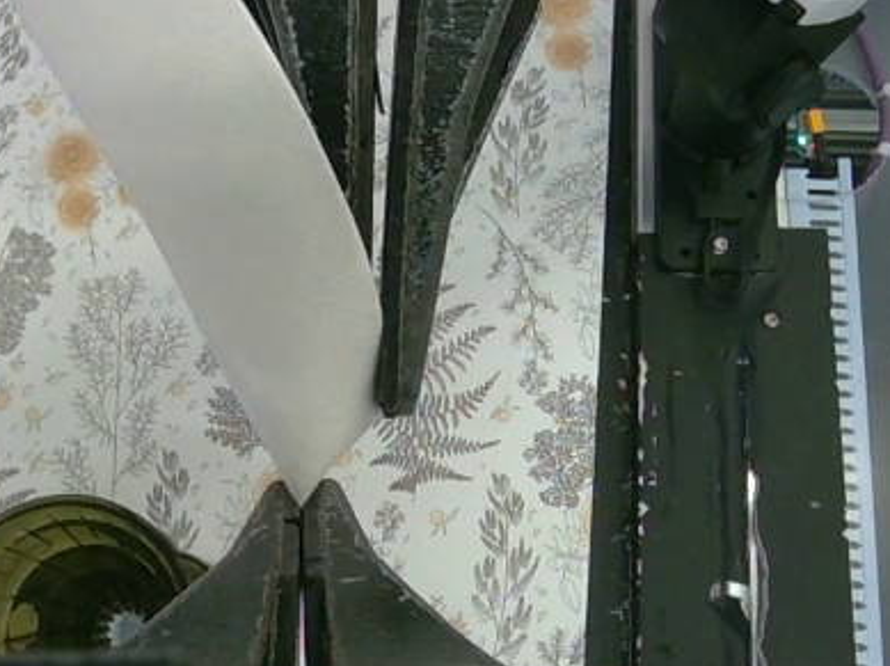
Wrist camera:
Which half of the photo, left or right, would you crop off to get rid of the dripper at pixel (53, 575)?
Answer: Left
After exchanging the two side halves of this picture, would the right half contain the coffee filter at pixel (181, 108)?
Answer: Yes
Moving straight from the camera at a steady speed, which of the coffee filter at pixel (181, 108) or the dripper at pixel (53, 575) would be reached later?
Answer: The dripper
If someone blew on the dripper at pixel (53, 575) from the side facing the middle of the photo, which way would it drift in the image, left or right?
Answer: Left
